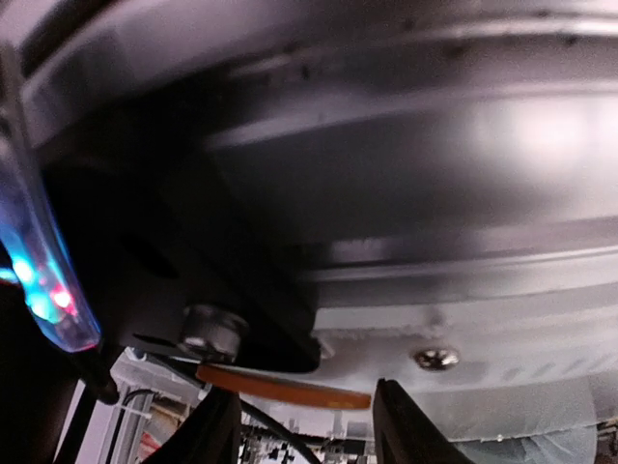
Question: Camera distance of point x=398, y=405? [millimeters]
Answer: The camera sees point x=398, y=405 at a depth of 74 millimeters.

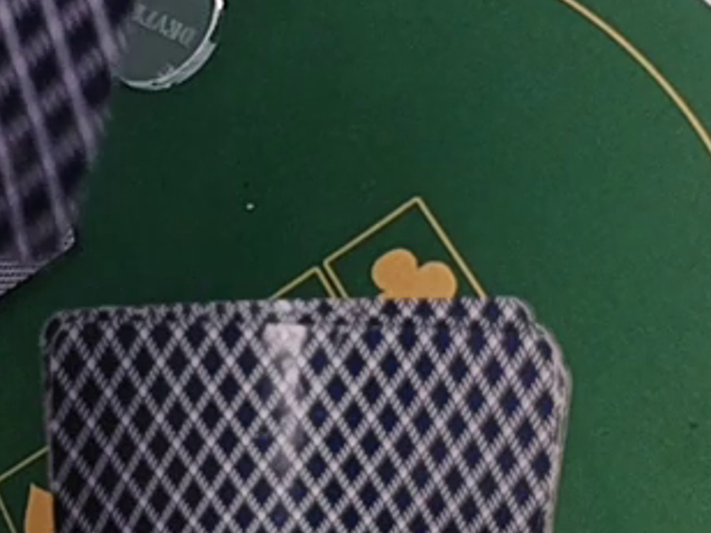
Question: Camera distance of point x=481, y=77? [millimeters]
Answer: The camera sees point x=481, y=77 at a depth of 286 millimeters.

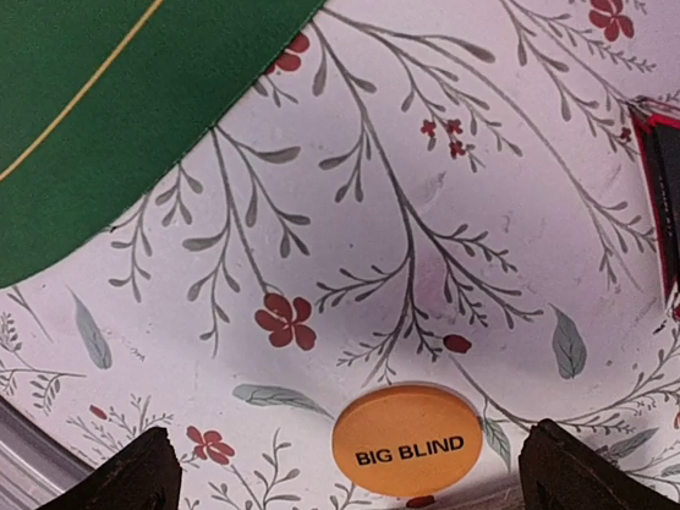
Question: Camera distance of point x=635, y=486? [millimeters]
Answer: The camera sees point x=635, y=486 at a depth of 57 millimeters.

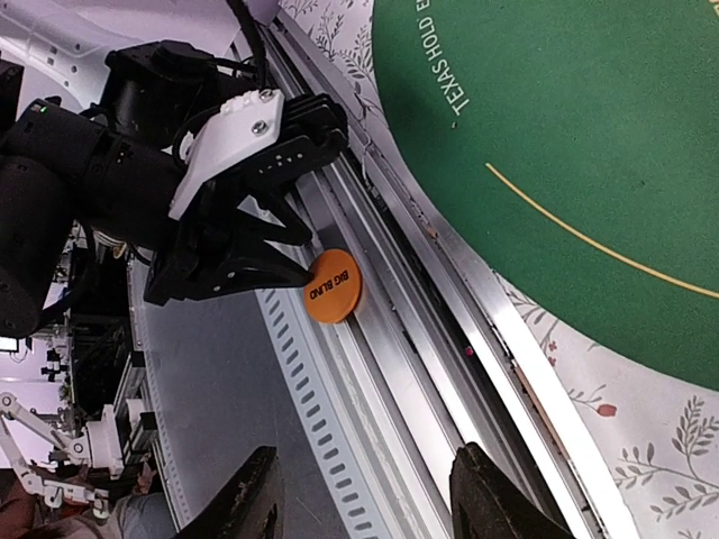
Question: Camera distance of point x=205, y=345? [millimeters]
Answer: The camera sees point x=205, y=345 at a depth of 388 millimeters.

